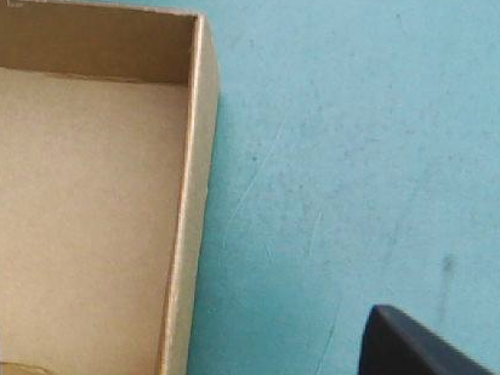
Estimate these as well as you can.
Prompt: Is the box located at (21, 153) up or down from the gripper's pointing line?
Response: down

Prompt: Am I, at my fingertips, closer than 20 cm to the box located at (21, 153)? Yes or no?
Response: no

